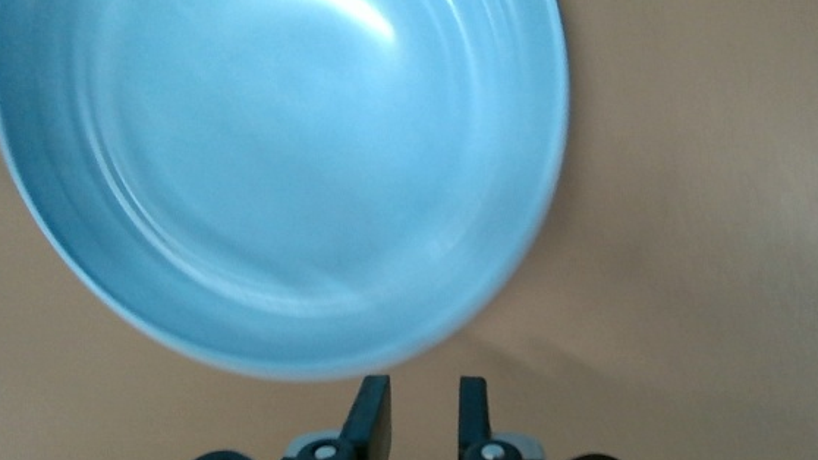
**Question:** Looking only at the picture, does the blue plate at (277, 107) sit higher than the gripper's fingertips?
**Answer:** yes

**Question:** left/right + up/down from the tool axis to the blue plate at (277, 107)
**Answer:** 0.056 m left and 0.098 m up

